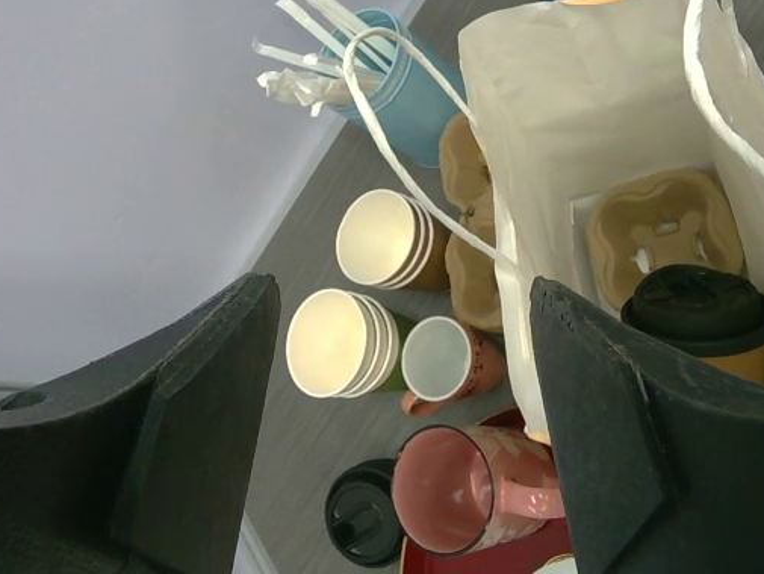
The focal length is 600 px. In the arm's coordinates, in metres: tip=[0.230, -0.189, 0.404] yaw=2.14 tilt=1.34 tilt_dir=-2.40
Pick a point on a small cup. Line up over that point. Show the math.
Small cup: pixel (450, 362)
Where the gripper would land: (705, 406)
Gap right in the image ≈ -0.177 m
Gap up in the image ≈ 0.039 m
Image right, in the arm's axes = (cos(yaw), sin(yaw)) = (cos(2.14), sin(2.14)) = (-0.539, 0.842)
Image up, in the arm's axes = (-sin(yaw), cos(yaw)) = (-0.842, -0.539)
Move = gap right * image right + gap up * image up = -0.177 * (-0.539, 0.842) + 0.039 * (-0.842, -0.539) = (0.063, -0.170) m
New position = tip + move = (0.230, -0.189) + (0.063, -0.170) = (0.293, -0.359) m
Length of the move = sqrt(0.063^2 + (-0.170)^2) = 0.181 m
Lined up before the move (within 0.02 m)? 0.181 >= 0.02, so no
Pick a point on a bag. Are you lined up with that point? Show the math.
Bag: pixel (624, 88)
Where the gripper would land: (705, 406)
Gap right in the image ≈ 0.020 m, ignoring height (the point only appears left of the landing spot because of the viewpoint)
Gap up in the image ≈ 0.167 m
Image right, in the arm's axes = (cos(yaw), sin(yaw)) = (cos(2.14), sin(2.14)) = (-0.539, 0.842)
Image up, in the arm's axes = (-sin(yaw), cos(yaw)) = (-0.842, -0.539)
Move = gap right * image right + gap up * image up = 0.020 * (-0.539, 0.842) + 0.167 * (-0.842, -0.539) = (-0.151, -0.073) m
New position = tip + move = (0.230, -0.189) + (-0.151, -0.073) = (0.079, -0.262) m
Length of the move = sqrt((-0.151)^2 + (-0.073)^2) = 0.168 m
Lined up (within 0.02 m)? 0.168 >= 0.02, so no
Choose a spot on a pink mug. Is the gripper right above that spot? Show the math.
Pink mug: pixel (472, 489)
Where the gripper would land: (705, 406)
Gap right in the image ≈ -0.198 m
Gap up in the image ≈ -0.059 m
Image right, in the arm's axes = (cos(yaw), sin(yaw)) = (cos(2.14), sin(2.14)) = (-0.539, 0.842)
Image up, in the arm's axes = (-sin(yaw), cos(yaw)) = (-0.842, -0.539)
Move = gap right * image right + gap up * image up = -0.198 * (-0.539, 0.842) + (-0.059) * (-0.842, -0.539) = (0.156, -0.135) m
New position = tip + move = (0.230, -0.189) + (0.156, -0.135) = (0.386, -0.324) m
Length of the move = sqrt(0.156^2 + (-0.135)^2) = 0.206 m
Lined up (within 0.02 m)? 0.206 >= 0.02, so no
